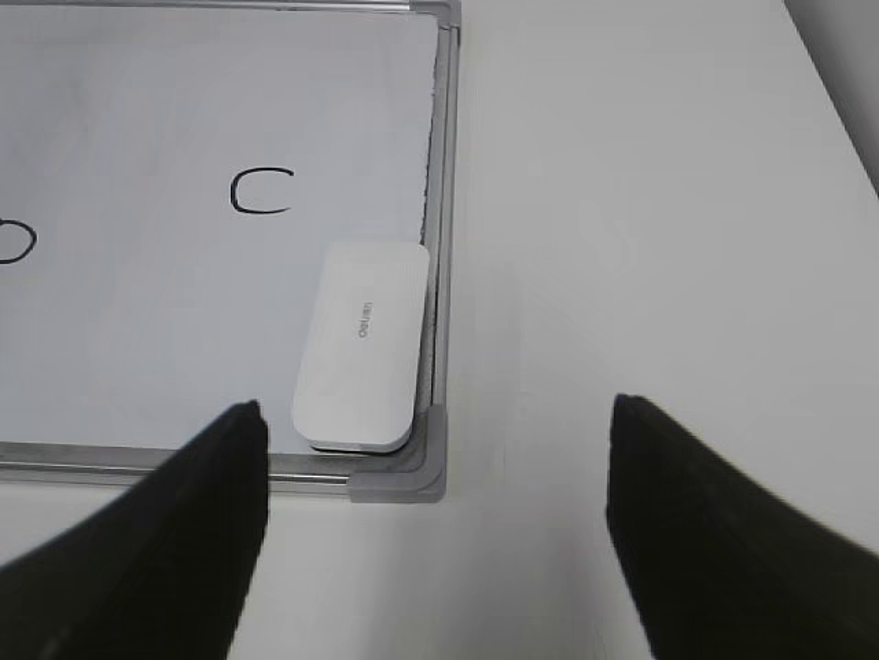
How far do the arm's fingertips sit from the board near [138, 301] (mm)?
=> 336 millimeters
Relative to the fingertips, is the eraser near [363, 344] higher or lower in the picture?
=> higher
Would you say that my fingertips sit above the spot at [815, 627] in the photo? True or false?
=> true
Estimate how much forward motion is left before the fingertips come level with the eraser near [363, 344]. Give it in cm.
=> 21.4 centimeters
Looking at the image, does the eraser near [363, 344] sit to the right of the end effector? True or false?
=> false
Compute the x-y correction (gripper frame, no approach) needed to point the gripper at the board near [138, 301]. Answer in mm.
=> left 172 millimeters and down 92 millimeters
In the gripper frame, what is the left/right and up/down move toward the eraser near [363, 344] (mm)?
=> left 34 millimeters and down 91 millimeters
